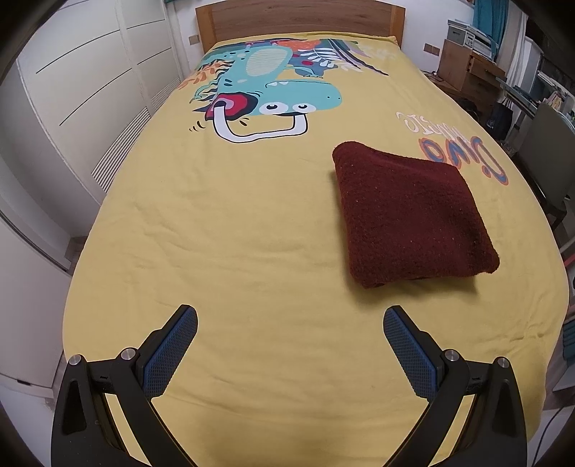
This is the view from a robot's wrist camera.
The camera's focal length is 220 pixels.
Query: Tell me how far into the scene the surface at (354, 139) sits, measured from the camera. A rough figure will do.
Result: around 472 millimetres
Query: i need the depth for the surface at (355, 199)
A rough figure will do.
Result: around 303 millimetres
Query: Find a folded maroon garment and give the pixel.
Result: (413, 216)
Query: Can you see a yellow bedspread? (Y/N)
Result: Y
